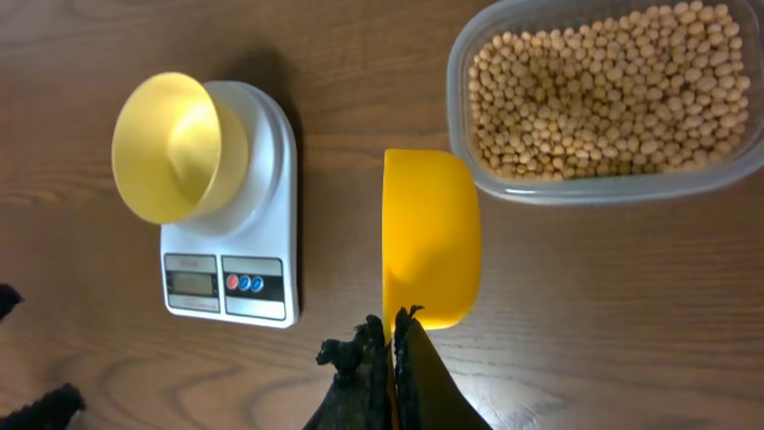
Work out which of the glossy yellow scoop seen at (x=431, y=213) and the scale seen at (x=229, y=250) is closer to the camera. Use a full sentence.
In this photo, of the glossy yellow scoop seen at (x=431, y=213) and the scale seen at (x=229, y=250), the one closer to the camera is the glossy yellow scoop.
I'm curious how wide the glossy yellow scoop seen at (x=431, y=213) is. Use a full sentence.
The glossy yellow scoop seen at (x=431, y=213) has a width of 1.1in.
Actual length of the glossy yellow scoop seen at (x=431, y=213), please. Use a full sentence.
Lengthwise, the glossy yellow scoop seen at (x=431, y=213) comes in at around 2.1in.
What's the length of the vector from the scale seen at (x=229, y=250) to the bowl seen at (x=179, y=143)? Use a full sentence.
The distance separating the scale seen at (x=229, y=250) and the bowl seen at (x=179, y=143) is roughly 4.2in.
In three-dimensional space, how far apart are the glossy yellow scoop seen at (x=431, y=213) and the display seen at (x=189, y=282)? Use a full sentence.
The estimated distance from the display seen at (x=189, y=282) to the glossy yellow scoop seen at (x=431, y=213) is 13.2in.
